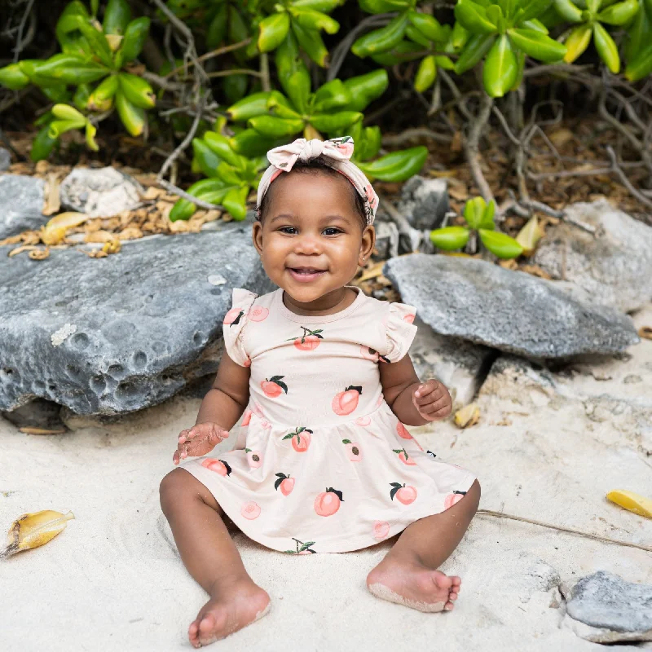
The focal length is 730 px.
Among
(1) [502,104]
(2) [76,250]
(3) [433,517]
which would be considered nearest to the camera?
(3) [433,517]

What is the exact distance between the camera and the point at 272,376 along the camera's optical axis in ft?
6.95

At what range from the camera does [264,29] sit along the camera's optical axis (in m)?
2.82

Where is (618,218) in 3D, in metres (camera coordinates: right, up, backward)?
(1.39, 0.51, -3.45)

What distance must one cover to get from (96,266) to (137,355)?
583 millimetres

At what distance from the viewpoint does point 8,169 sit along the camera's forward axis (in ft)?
12.2

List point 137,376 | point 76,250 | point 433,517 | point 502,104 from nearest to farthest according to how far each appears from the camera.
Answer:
1. point 433,517
2. point 137,376
3. point 76,250
4. point 502,104

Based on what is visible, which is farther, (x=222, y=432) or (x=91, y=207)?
(x=91, y=207)

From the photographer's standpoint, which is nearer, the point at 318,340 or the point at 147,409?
the point at 318,340

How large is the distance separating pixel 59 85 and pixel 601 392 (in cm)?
263

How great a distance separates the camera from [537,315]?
277 centimetres

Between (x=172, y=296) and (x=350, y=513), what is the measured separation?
0.99 m

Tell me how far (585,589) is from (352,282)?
1683mm

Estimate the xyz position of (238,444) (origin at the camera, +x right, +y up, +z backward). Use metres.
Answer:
(-0.27, -0.36, -2.22)

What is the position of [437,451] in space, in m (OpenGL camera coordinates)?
(0.39, -0.44, -2.52)

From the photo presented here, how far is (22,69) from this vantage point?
3102 mm

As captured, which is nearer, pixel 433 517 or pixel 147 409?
pixel 433 517

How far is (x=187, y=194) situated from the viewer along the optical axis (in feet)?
9.83

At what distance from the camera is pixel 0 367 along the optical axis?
240 centimetres

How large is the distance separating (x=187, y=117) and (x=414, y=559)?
2.58m

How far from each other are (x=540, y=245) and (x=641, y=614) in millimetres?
2094

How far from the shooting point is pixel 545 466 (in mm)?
2383

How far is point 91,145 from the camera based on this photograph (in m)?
3.17
